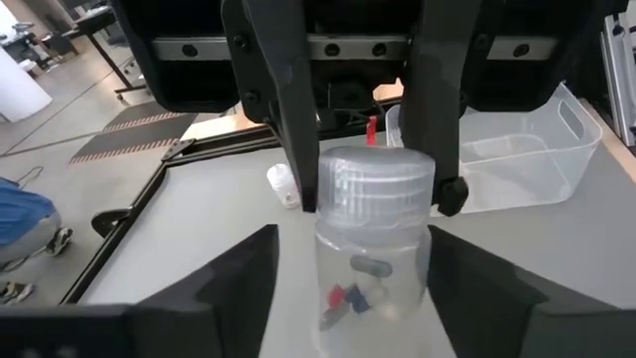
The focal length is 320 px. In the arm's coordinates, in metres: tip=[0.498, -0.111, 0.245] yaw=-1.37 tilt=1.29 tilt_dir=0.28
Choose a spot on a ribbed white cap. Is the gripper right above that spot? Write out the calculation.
Ribbed white cap: pixel (376, 179)
Where the gripper would land: (350, 237)
Error right in the picture ≈ 0.012 m
Error up in the picture ≈ -0.007 m (as if seen from straight overhead; perspective puts the point's pixel above the landing spot)
Picture right, in the arm's axes = (cos(yaw), sin(yaw)) = (cos(-1.37), sin(-1.37)) = (0.199, -0.980)
Picture up, in the arm's axes = (-sin(yaw), cos(yaw)) = (0.980, 0.199)
Move = error right × picture right + error up × picture up = 0.012 × (0.199, -0.980) + (-0.007) × (0.980, 0.199) = (-0.004, -0.013) m
New position = tip + move = (0.498, -0.111) + (-0.004, -0.013) = (0.494, -0.124) m
Distance to move = √((-0.004)² + (-0.013)²) = 0.014 m
Lined up (within 0.02 m)? 0.014 < 0.02, so yes
